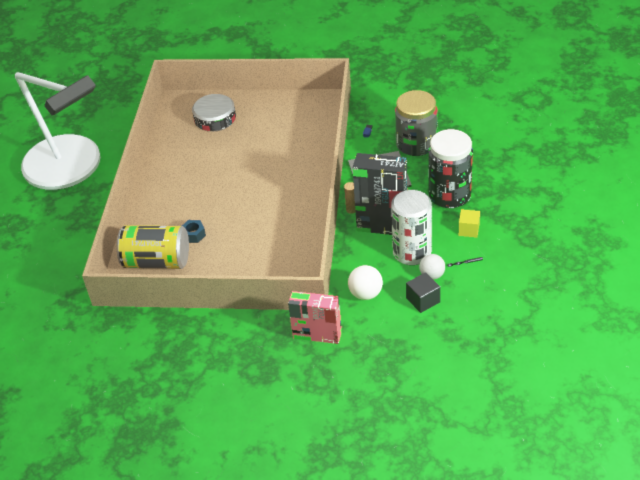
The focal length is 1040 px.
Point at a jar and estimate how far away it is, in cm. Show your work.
Position in the image: (415, 122)
Endpoints: (416, 90), (416, 155)
Span in pixels = 155 − 90 = 65 px
Real span ≈ 12.1 cm
Depth = focal length × real span / span in pixels = 1040 × 12.1 / 65 = 193.6 cm
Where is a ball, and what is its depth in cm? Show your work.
Position in the image: (365, 282)
Endpoints: (348, 283), (381, 283)
Span in pixels = 381 − 348 = 33 px
Real span ≈ 5.4 cm
Depth = focal length × real span / span in pixels = 1040 × 5.4 / 33 = 170.2 cm
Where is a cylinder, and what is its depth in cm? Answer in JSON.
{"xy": [349, 197], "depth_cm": 185.4}
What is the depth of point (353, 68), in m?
2.19
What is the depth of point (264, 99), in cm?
213.2
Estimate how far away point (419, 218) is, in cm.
170.0
